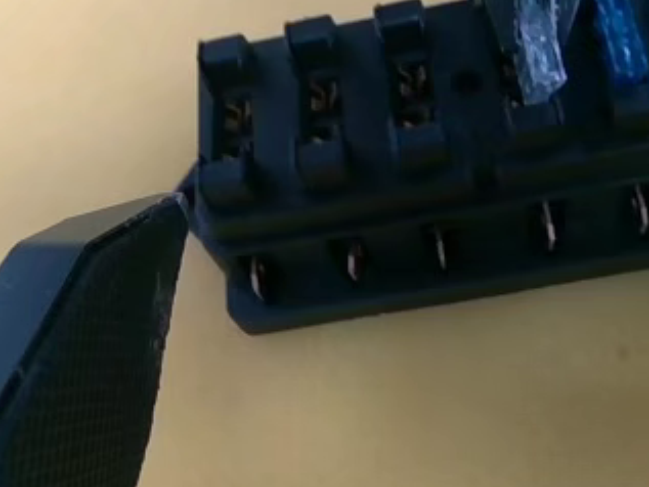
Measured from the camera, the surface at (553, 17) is 0.107 meters away.
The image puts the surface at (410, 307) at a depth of 0.137 meters.
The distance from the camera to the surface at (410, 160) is 0.117 meters.
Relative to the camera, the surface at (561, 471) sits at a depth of 0.117 meters.
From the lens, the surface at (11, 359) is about 0.066 meters away.
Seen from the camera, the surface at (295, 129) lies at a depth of 0.130 meters.
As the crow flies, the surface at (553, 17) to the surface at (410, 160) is 0.029 meters.
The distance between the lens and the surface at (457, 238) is 0.128 meters.
